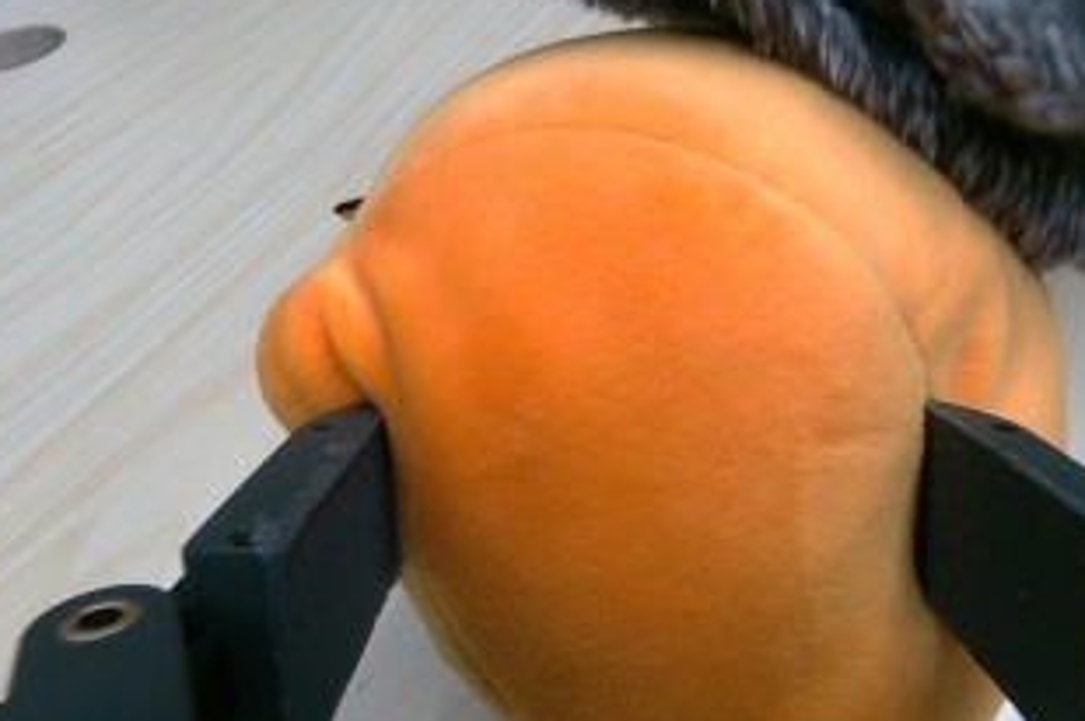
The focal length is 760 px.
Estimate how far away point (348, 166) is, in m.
0.282
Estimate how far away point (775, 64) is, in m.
0.103
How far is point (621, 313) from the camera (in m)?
0.078
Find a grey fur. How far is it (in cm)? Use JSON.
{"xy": [1055, 85], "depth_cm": 10.0}
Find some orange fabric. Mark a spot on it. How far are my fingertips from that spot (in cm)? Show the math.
Where the fingertips would meet: pixel (649, 449), depth ≈ 11.4 cm
Orange fabric: pixel (652, 295), depth ≈ 7.8 cm
Ahead = object depth - fingertip depth = 7.8 - 11.4 = -3.6 cm
Right of the fingertips ≈ -0.3 cm
Down from the fingertips ≈ -1.8 cm
Total distance = sqrt(ahead^2 + right^2 + down^2) = sqrt((-3.6)^2 + (-0.3)^2 + (-1.8)^2) = 4.0 cm
